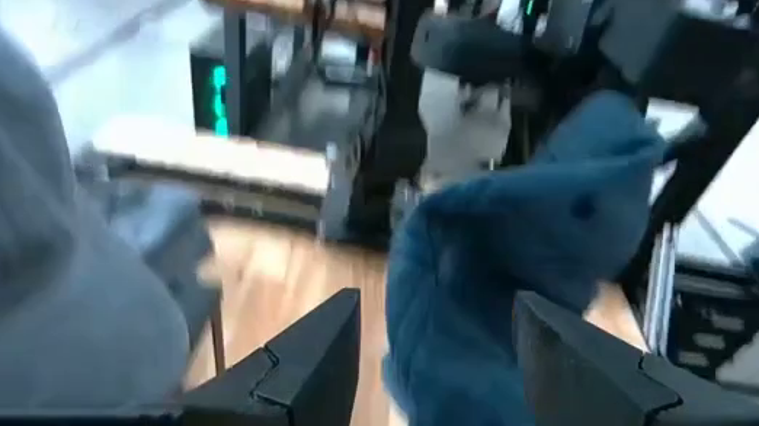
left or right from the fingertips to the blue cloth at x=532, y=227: right
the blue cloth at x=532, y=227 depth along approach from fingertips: 7.0 centimetres
